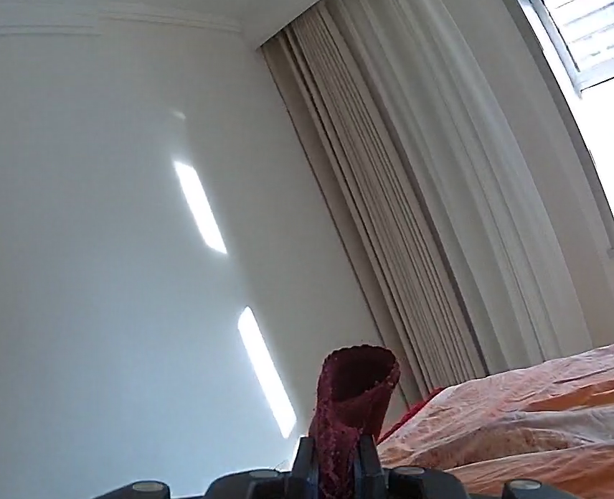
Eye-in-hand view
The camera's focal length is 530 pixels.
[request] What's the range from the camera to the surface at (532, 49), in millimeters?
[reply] Maybe 2367 millimeters.
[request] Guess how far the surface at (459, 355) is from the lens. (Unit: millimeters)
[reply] Roughly 2750 millimeters from the viewpoint.
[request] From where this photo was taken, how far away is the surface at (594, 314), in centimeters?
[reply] It's roughly 235.8 centimeters from the lens.
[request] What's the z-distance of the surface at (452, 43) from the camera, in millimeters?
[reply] About 2508 millimeters from the camera.
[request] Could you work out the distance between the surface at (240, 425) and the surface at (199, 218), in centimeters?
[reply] Around 92.1 centimeters, point to point.
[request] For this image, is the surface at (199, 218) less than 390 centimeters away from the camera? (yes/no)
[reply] yes
